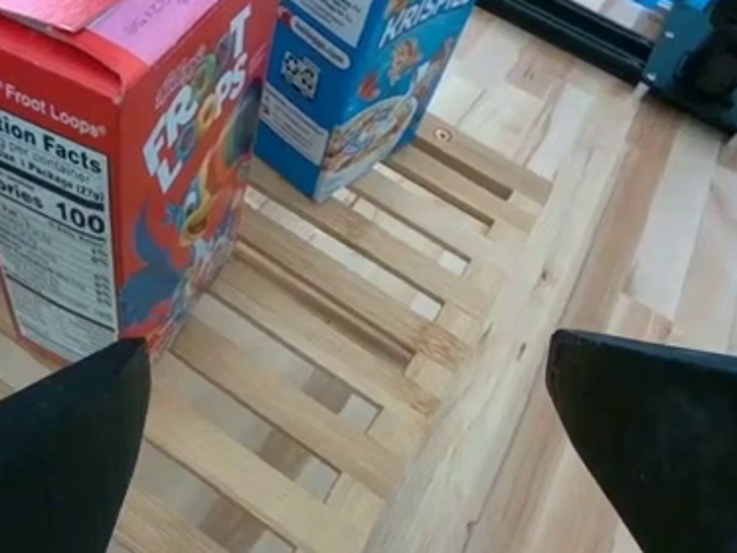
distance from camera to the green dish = No green dish visible.
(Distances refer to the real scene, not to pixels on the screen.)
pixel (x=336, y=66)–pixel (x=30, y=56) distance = 0.124 metres.
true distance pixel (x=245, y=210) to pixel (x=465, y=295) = 0.093 metres.
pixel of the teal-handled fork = Not in this picture.
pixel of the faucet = No faucet in view.
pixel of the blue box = (x=372, y=14)
